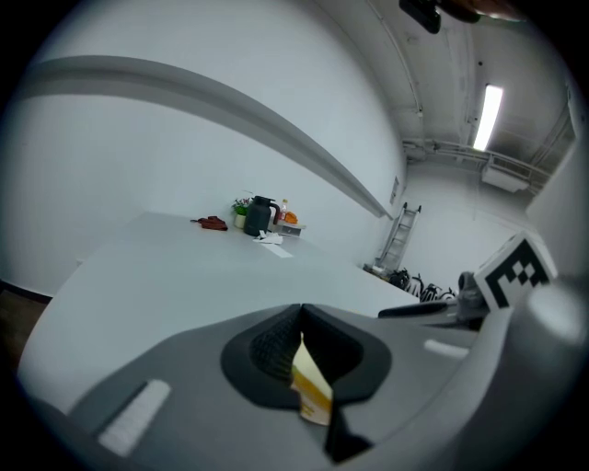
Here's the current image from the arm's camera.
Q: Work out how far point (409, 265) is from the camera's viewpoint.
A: ~96.9 in
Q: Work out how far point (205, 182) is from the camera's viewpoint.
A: ~25.1 in
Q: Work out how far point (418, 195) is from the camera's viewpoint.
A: ~96.2 in
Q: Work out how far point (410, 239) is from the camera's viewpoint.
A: ~98.4 in
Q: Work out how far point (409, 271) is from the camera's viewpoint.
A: ~96.2 in
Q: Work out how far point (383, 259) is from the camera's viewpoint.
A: ~111.0 in
